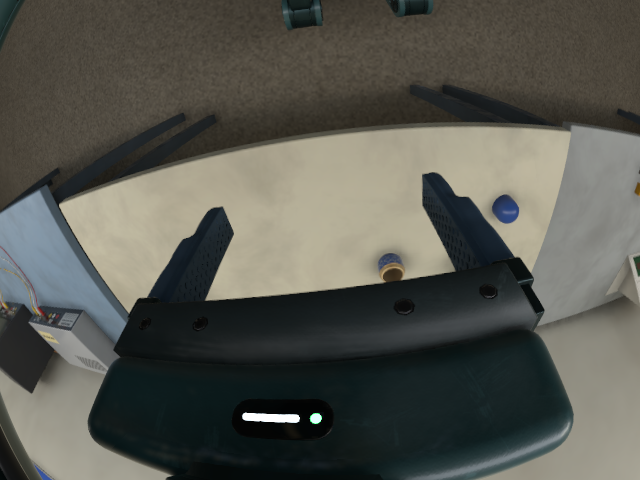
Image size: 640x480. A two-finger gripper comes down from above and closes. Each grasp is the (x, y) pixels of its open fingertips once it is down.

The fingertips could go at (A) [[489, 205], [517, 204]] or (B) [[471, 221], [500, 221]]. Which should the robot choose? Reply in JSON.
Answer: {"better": "A", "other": "finger_hits_object"}

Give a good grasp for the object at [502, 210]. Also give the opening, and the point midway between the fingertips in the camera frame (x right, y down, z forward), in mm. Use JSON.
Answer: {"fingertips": [[490, 220], [516, 193]], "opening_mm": 64, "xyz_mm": [302, -54, 390]}

